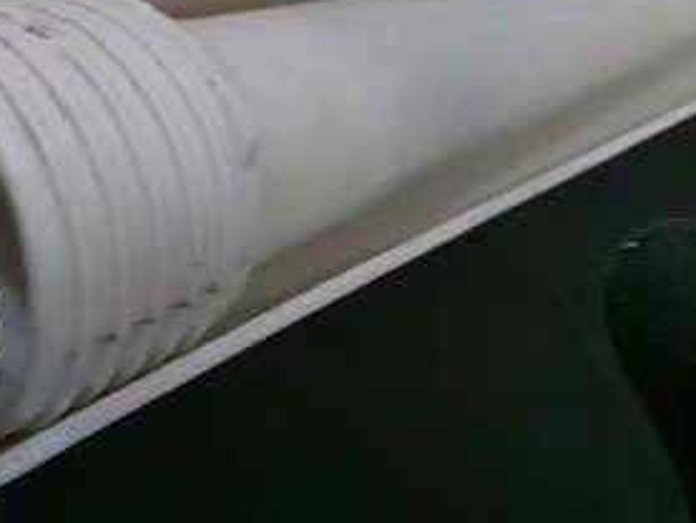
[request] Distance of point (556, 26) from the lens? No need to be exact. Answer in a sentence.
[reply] The distance from the camera to point (556, 26) is 192 millimetres.
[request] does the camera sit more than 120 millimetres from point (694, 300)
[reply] no
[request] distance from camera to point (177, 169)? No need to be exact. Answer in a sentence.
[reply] In this image, the depth of point (177, 169) is roughly 104 millimetres.
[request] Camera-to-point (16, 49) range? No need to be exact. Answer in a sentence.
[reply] Point (16, 49) is at a depth of 96 millimetres.
